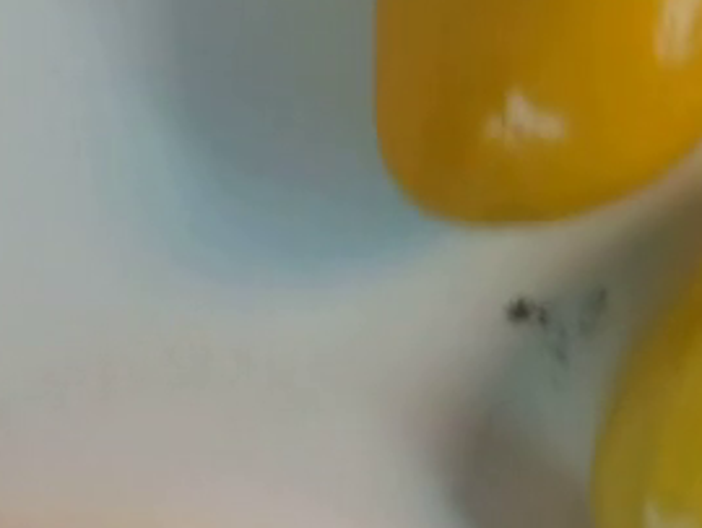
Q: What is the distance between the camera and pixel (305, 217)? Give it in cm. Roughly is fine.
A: Approximately 24 centimetres.
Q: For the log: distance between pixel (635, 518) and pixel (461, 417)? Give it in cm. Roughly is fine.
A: Approximately 4 centimetres.
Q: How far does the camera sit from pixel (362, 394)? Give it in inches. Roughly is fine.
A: Approximately 10 inches.
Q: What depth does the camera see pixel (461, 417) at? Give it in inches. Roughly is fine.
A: Approximately 10 inches.
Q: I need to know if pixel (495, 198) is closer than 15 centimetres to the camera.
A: No.
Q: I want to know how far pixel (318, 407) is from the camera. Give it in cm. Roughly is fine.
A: Approximately 24 centimetres.
